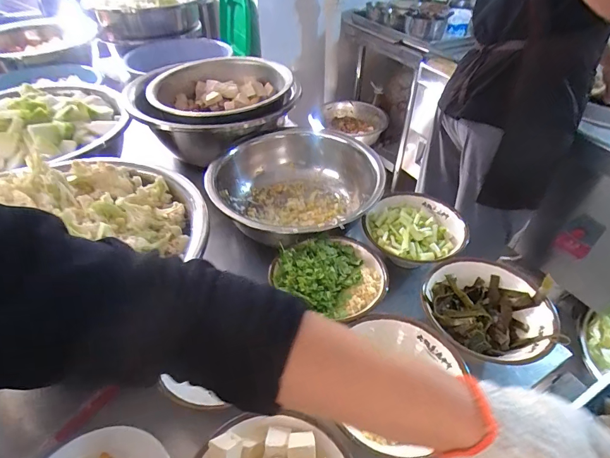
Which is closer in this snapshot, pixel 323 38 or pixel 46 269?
pixel 46 269

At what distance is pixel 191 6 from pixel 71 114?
66.4cm

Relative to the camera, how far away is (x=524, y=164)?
98.3 cm

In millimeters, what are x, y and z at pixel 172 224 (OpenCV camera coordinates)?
(-216, -8, 604)

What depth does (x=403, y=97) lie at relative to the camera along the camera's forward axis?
2.154 meters

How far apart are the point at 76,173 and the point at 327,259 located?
0.419m

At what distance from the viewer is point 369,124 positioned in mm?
2055

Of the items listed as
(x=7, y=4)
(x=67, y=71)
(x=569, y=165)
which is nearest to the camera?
(x=67, y=71)

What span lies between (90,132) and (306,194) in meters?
0.485

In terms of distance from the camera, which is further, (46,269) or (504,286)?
(504,286)

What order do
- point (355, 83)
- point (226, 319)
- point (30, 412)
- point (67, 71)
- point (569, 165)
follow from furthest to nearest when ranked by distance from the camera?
point (355, 83), point (569, 165), point (67, 71), point (30, 412), point (226, 319)

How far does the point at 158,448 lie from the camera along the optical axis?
443mm

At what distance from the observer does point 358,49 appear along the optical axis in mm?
2133

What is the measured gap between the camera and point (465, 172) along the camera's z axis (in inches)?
43.83

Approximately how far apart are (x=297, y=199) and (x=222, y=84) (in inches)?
14.14

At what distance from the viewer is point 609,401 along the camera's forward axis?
1.677ft

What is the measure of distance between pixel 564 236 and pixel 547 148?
0.444 metres

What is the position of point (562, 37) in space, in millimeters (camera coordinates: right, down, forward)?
(538, -400, 773)

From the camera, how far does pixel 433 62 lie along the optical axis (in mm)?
1594

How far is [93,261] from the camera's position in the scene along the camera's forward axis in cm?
21.6

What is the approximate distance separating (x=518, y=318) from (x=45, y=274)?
59.6cm

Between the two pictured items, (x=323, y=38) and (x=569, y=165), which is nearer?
(x=569, y=165)

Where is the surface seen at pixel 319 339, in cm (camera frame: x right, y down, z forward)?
(1.0, 7.3, 24.6)
